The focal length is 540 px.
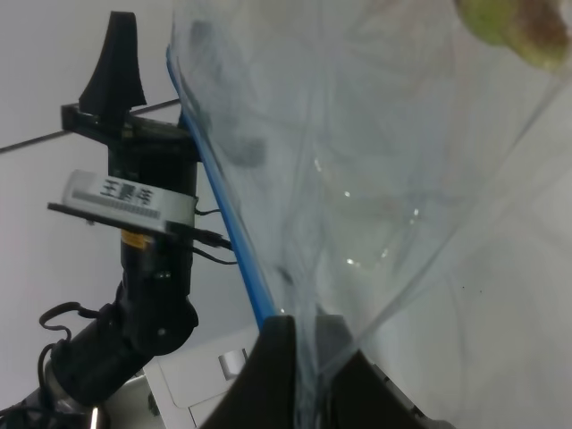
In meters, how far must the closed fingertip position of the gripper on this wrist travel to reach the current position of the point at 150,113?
0.544

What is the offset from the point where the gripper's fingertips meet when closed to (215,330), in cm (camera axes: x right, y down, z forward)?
(-10.1, 12.7, 64.0)

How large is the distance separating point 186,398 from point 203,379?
38 mm

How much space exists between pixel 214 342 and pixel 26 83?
1.421ft

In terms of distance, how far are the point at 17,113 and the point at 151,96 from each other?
145mm

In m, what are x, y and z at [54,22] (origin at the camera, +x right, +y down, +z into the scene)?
(-0.242, -0.206, 0.574)

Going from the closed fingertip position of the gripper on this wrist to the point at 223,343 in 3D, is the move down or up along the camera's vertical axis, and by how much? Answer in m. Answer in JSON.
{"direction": "down", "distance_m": 0.157}

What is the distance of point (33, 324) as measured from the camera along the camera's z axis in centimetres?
68.2

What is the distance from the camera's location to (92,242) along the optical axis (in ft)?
2.180

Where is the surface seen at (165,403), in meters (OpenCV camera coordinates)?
(-0.180, 0.283, 0.828)

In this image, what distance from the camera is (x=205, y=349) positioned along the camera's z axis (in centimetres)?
81.9

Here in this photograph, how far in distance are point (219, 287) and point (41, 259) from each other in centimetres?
22.4

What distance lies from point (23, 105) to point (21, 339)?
292 mm

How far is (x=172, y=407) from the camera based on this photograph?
2.728 ft

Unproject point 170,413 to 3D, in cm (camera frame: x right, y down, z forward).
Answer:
(-17.4, 29.9, 83.2)

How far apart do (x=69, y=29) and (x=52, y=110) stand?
0.090m

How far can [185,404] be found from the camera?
83.6 centimetres

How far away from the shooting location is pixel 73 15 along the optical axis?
1.893 ft

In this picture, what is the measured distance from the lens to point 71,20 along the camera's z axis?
1.896 ft

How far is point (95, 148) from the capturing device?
2.051ft

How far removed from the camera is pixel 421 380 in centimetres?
48.5
